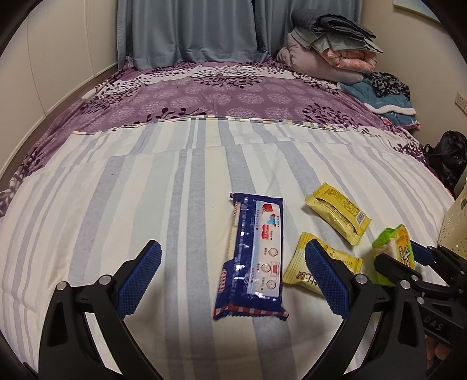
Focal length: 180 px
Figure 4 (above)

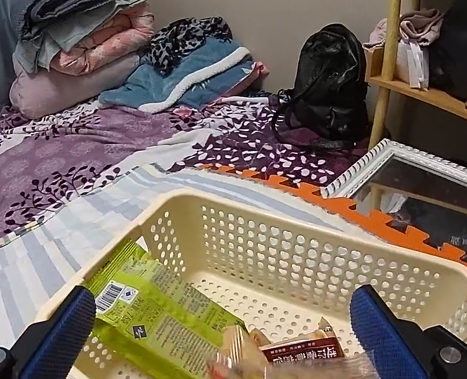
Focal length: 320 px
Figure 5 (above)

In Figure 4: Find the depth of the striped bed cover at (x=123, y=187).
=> 206 millimeters
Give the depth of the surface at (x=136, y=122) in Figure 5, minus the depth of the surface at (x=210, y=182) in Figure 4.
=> 745 millimeters
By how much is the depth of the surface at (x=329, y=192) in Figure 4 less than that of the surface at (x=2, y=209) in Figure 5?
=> 435 millimeters
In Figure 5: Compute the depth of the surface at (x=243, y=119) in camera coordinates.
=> 934 millimeters
